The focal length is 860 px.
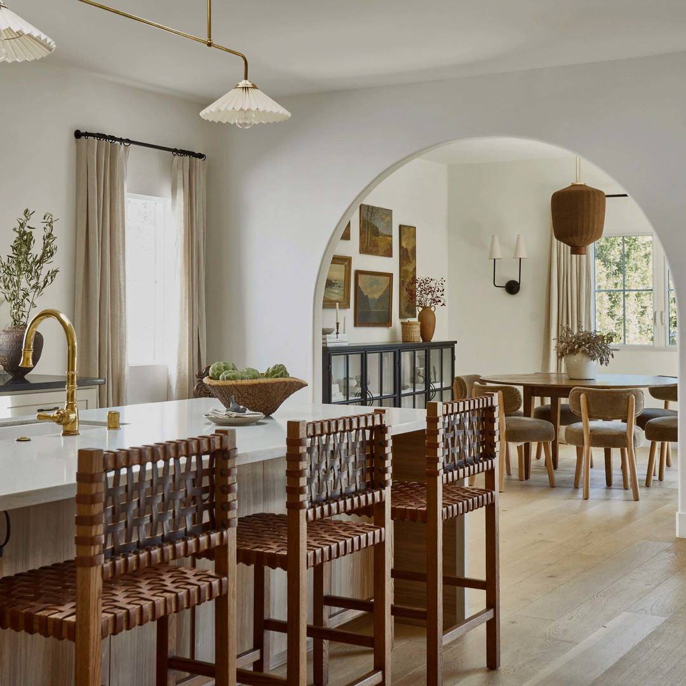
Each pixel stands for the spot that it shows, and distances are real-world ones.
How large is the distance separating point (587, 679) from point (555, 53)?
11.0 ft

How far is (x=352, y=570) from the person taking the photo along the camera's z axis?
3.39 metres

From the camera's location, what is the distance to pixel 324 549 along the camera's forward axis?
2.31 m

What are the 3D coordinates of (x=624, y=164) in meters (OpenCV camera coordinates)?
(1.60, -1.01, 4.89)

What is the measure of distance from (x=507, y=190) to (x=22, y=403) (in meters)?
5.68

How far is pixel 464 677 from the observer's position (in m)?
2.94

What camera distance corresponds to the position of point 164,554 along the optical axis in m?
1.85

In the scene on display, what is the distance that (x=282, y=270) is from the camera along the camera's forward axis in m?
5.96

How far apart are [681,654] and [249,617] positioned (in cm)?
156

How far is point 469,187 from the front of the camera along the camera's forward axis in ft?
28.6

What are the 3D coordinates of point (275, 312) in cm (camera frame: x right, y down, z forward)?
(-47, -21, 600)

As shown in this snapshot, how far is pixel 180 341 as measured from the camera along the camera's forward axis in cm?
589

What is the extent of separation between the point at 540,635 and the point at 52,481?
217cm

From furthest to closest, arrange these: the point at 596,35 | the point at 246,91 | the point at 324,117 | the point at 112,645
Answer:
1. the point at 324,117
2. the point at 596,35
3. the point at 246,91
4. the point at 112,645

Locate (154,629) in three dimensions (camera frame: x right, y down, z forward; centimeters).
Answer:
(-56, 86, 258)

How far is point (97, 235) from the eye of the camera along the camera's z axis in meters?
5.27

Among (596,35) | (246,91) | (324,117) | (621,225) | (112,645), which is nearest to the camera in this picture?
(112,645)

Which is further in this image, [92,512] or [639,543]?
[639,543]

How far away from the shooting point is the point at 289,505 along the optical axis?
7.33 feet

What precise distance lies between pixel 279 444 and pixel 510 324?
21.2ft

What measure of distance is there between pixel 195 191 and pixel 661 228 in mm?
3090

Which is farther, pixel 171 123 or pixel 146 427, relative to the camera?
pixel 171 123

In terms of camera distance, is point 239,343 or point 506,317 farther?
point 506,317
